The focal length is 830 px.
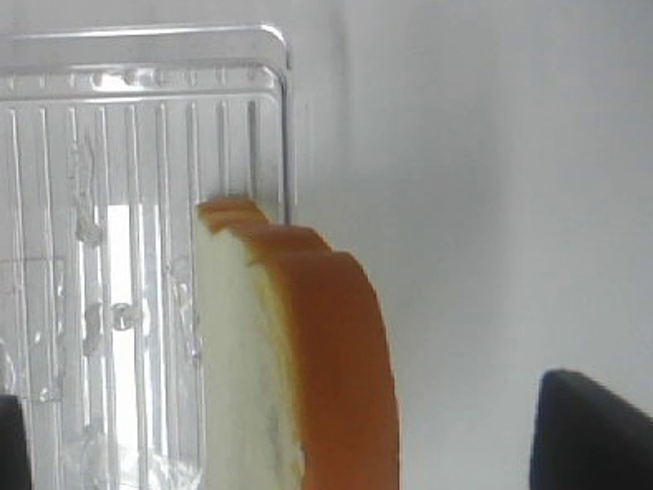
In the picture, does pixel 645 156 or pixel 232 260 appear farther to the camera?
pixel 645 156

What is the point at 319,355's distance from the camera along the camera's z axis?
6.52 inches

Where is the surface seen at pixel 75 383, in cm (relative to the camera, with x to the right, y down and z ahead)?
(-9.2, 5.1, 29.8)

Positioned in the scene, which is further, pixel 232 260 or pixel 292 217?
pixel 292 217

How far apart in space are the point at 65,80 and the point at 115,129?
0.98 inches

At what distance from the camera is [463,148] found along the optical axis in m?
0.282

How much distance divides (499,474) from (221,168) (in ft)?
0.470

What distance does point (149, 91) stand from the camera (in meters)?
0.285

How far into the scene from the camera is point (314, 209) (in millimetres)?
288

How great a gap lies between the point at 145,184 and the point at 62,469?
0.362 ft

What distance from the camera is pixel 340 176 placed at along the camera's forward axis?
286 millimetres

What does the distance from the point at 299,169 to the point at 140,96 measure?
6.1 cm

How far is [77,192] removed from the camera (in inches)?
11.44

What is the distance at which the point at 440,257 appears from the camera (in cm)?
28.7

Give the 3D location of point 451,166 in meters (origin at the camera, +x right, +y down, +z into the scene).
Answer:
(0.042, -0.027, 0.283)

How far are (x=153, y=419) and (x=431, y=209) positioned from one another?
12.5 centimetres

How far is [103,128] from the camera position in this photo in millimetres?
288

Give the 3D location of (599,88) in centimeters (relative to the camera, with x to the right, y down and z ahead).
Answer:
(8.8, -5.1, 27.8)

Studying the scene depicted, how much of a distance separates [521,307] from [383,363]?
0.426 ft

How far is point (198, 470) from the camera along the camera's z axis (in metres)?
0.299

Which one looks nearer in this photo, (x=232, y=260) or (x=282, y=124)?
(x=232, y=260)
